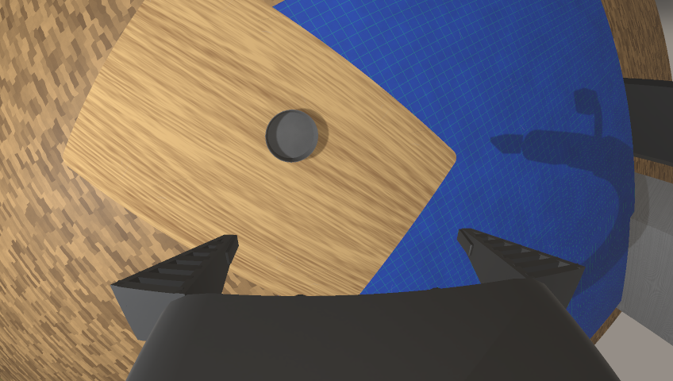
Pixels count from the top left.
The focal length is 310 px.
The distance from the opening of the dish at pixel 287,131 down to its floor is 0.7 in.
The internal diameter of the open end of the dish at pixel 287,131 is 3.1 in.
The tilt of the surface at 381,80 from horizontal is 0°.
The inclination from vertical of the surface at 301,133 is 90°.
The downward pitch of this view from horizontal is 70°.
